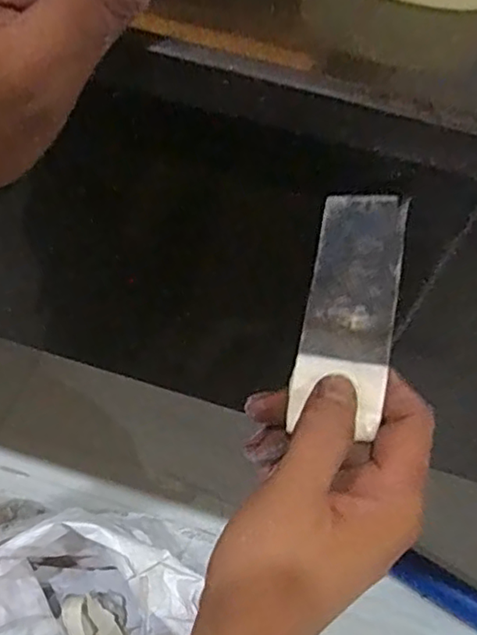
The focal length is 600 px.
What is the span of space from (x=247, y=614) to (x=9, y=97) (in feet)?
0.640

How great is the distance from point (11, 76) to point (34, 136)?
0.021 m

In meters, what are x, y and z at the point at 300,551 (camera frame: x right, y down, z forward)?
(0.023, 0.090, 0.218)

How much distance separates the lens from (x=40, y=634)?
0.612m

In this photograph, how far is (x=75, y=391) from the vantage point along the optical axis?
1041mm

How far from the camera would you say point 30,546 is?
57.8cm

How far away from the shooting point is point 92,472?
975 millimetres

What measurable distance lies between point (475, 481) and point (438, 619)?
0.285 m

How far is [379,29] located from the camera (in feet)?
1.018

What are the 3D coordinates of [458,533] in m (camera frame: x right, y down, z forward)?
(0.381, 0.387, 1.055)

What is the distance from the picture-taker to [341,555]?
22.0 cm

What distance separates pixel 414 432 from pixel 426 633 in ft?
2.636

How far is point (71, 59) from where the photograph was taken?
6.99 inches

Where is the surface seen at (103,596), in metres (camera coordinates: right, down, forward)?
(-0.183, 0.384, 0.742)

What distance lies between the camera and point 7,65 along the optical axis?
177mm

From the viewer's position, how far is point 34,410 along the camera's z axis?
102.4cm
